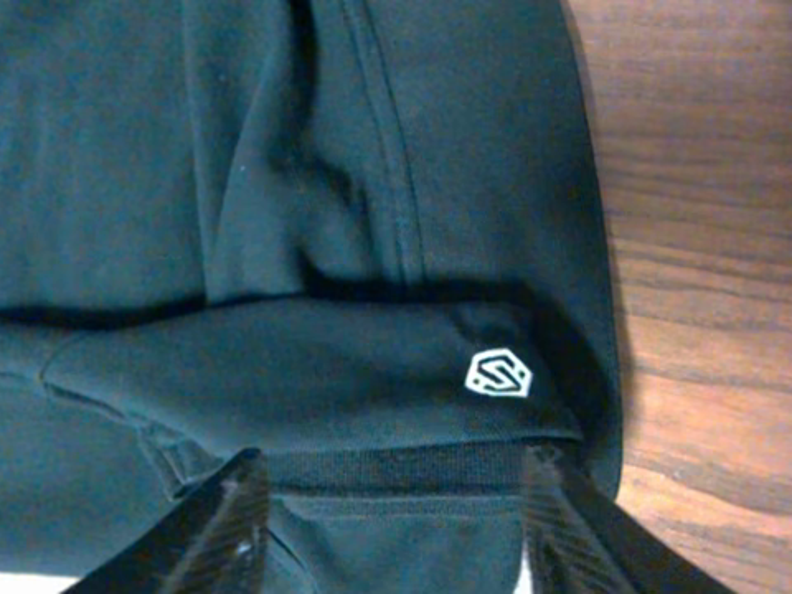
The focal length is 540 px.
**Question:** How far does the camera sit from the white logo? Tell me briefly.
**Answer:** 0.161 m from the camera.

**Question:** how far do the fingers have to go forward to get to the black trousers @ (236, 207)
Tell me briefly.
**Answer:** Around 0.110 m forward.

**Question:** Are you pointing at the white logo closely enough that the miss is under 0.02 m? (yes/no)
**Answer:** no

**Question:** On which side, left or right, of the fingers is the black trousers? Tell me briefly.
**Answer:** Easy: left.

